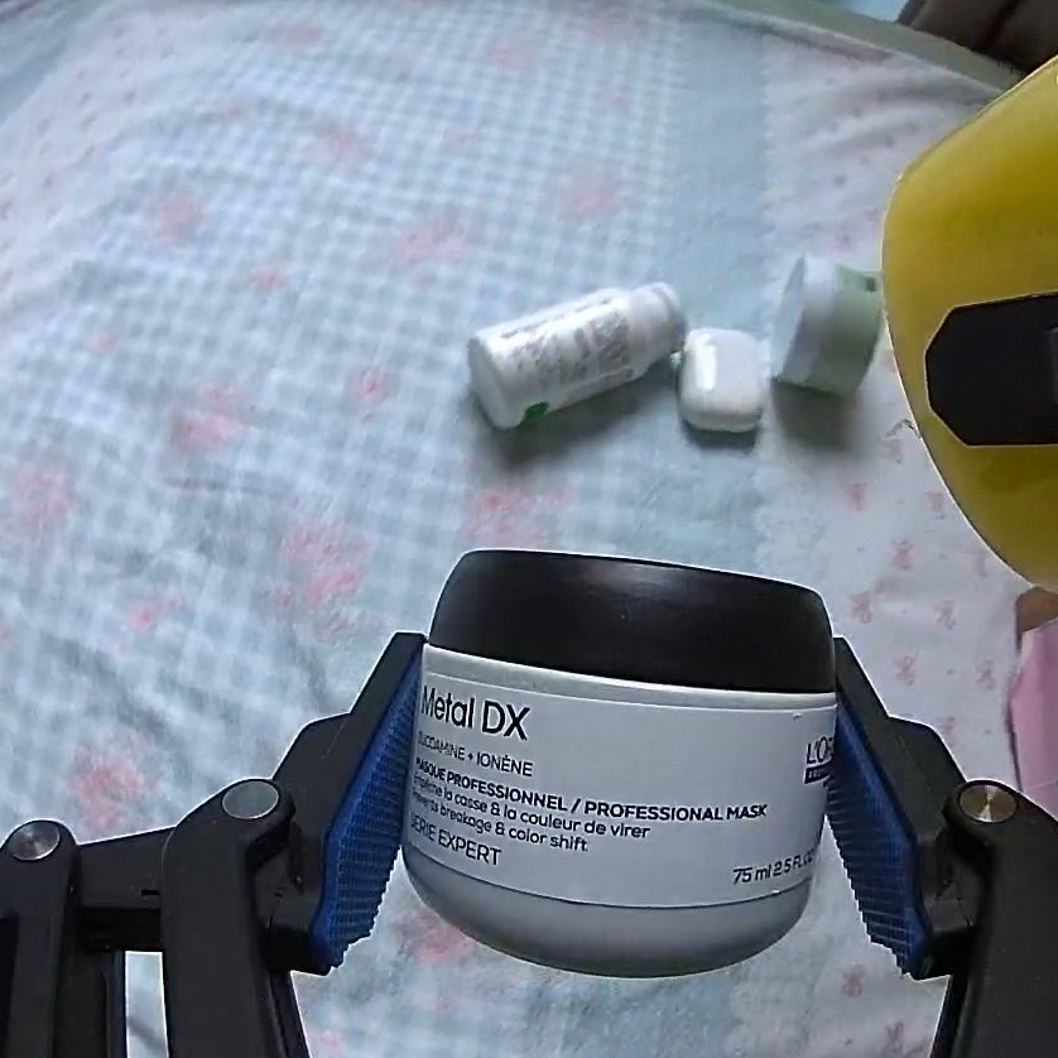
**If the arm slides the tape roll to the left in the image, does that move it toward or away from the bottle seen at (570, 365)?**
Toward.

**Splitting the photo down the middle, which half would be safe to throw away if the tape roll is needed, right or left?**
Left.

